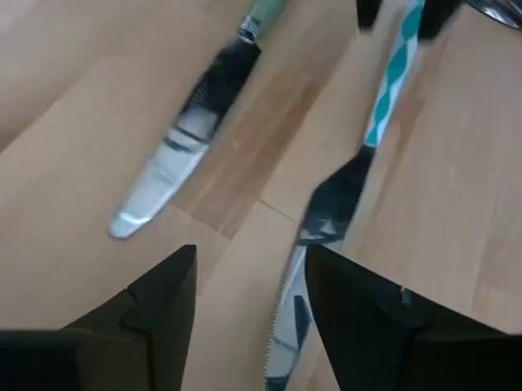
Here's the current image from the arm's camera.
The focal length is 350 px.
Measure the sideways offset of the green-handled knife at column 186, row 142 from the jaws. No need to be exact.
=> 2 cm to the left.
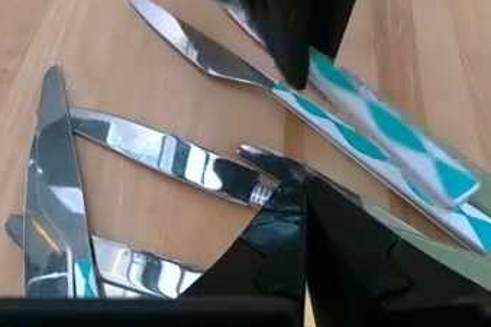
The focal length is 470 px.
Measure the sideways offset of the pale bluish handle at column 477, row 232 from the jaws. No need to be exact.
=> 8 cm to the right.
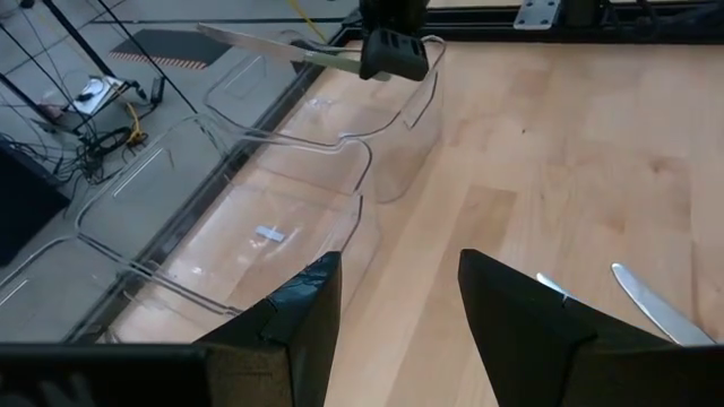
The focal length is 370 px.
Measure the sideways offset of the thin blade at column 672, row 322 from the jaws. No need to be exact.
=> 21 cm to the right.
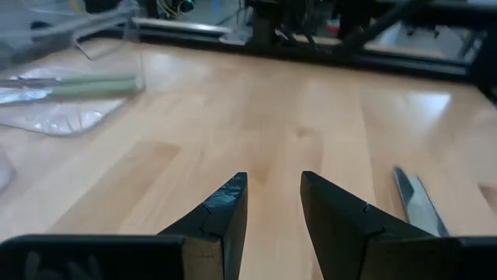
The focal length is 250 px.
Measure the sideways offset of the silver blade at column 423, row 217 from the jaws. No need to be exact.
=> 13 cm to the right.
